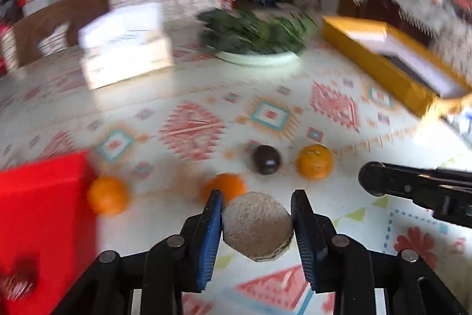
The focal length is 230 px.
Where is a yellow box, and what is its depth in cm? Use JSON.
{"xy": [420, 97], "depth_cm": 28.1}
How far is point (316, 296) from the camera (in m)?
0.14
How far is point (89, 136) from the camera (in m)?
0.23
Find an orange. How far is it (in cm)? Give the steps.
Location: (314, 161)
Edge pixels: (296, 162), (333, 162)
Apparent span = 333 - 296 = 37 px
Real span ≈ 3.3 cm
Distance from the camera = focal length * real span / apparent span = 230 * 3.3 / 37 = 20.5 cm
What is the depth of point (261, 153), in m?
0.21
